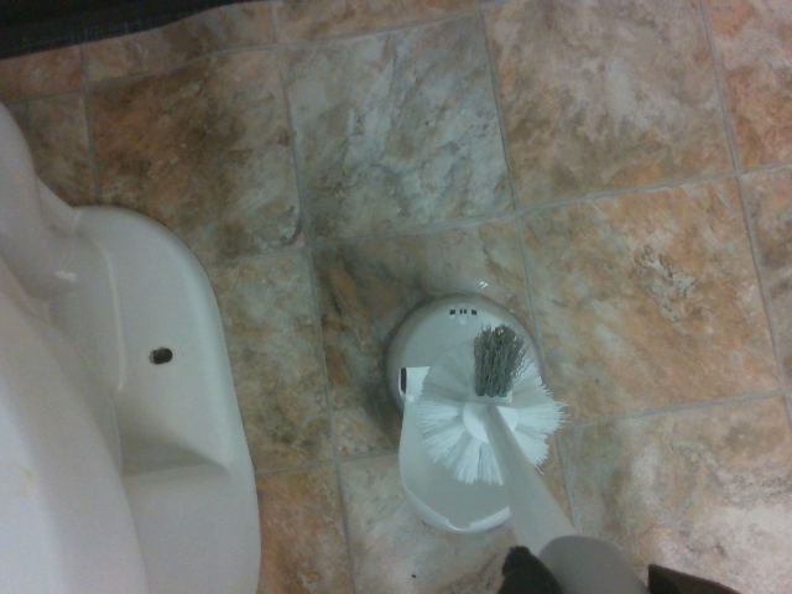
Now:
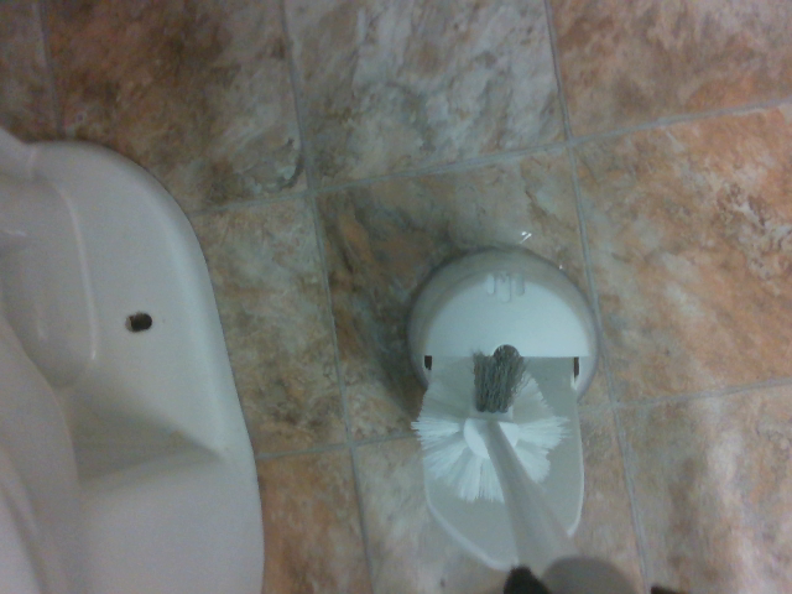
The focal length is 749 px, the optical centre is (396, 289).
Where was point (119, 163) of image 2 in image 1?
[149, 224]
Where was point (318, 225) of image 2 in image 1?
[313, 276]
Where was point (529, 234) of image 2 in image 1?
[485, 283]
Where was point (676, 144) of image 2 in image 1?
[600, 214]
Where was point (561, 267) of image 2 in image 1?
[511, 311]
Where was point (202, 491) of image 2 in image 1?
[212, 496]
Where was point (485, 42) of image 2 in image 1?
[450, 135]
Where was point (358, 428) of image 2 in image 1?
[343, 447]
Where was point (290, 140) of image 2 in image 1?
[291, 207]
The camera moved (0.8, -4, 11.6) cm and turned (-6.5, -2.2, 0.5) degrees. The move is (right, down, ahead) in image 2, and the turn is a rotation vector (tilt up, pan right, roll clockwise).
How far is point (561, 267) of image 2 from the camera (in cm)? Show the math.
In image 1: (511, 311)
Lens distortion: small
Corrected for the turn = (511, 311) rotated by (6.5, 2.2, -0.5) degrees = (541, 225)
Disparity in y = 225 − 267 = -42 px
Pixels from centre = 225 − 289 = -64 px
Depth = (focal length × move down − pixels from centre × move ahead) / disparity = (749 × (-4) − (-64) × 11.6) / (-42) = (-2996 − (-742.4)) / (-42) = -2253.6 / (-42) = 53.7 cm
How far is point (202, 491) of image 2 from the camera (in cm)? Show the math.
In image 1: (212, 496)
Lens distortion: small
Corrected for the turn = (212, 496) rotated by (6.5, 2.2, -0.5) degrees = (248, 407)
Disparity in y = 407 − 491 = -84 px
Pixels from centre = 407 − 289 = 118 px
Depth = (focal length × move down − pixels from centre × move ahead) / disparity = (749 × (-4) − 118 × 11.6) / (-84) = (-2996 − 1368.8) / (-84) = -4364.8 / (-84) = 52.0 cm
